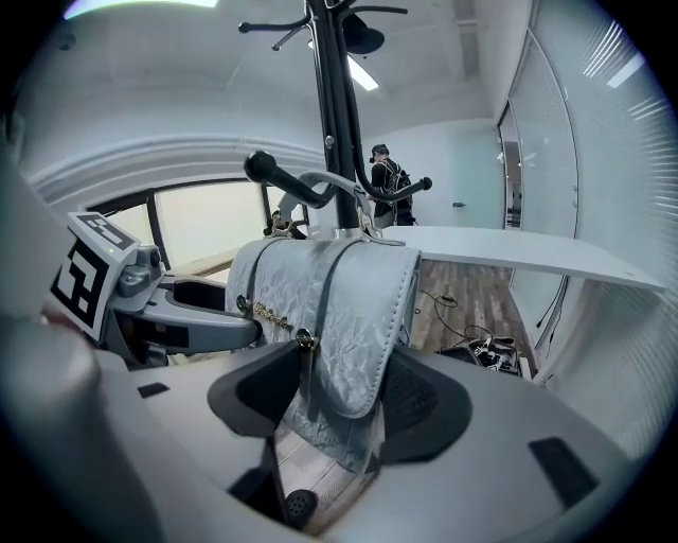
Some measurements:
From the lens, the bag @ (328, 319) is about 0.09 m away.
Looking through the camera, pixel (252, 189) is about 2.25 m away.
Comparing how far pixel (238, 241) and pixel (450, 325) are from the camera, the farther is pixel (238, 241).
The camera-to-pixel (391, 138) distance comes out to 2.49 m.
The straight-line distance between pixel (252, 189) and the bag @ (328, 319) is 2.89 m.
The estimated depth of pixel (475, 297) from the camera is 1.43 m.
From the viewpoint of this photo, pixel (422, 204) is 2.65 m away.
